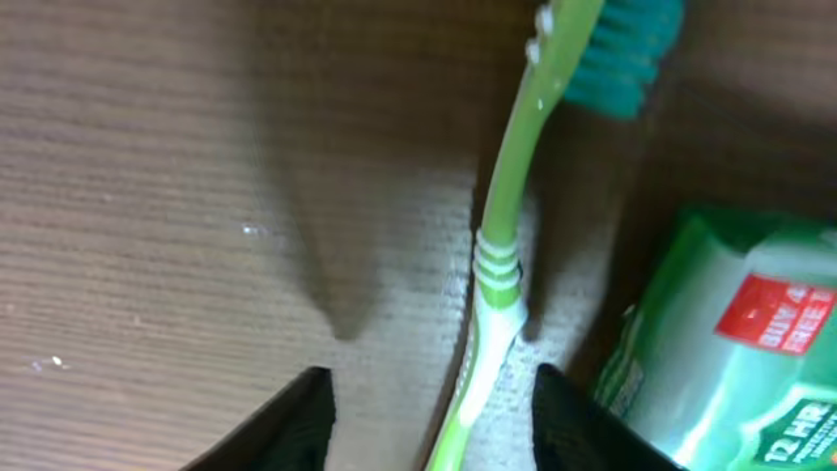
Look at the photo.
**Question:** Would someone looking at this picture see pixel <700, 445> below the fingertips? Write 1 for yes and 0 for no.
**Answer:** 1

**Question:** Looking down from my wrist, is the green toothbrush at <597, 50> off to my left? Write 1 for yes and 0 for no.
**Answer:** 0

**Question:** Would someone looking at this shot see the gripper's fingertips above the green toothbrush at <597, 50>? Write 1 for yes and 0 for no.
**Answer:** 0

